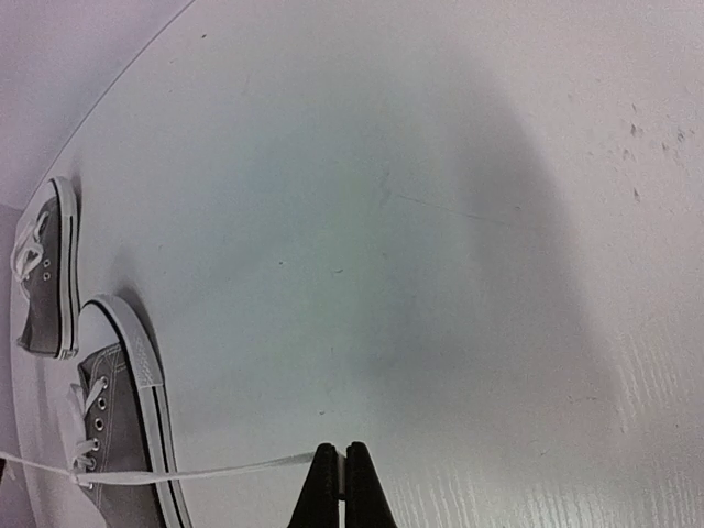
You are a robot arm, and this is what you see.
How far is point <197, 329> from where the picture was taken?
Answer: 25.4 cm
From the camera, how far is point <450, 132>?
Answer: 18.6 cm
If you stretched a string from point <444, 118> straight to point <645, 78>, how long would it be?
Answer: 11.5 cm
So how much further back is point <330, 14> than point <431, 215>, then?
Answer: 6.1 cm
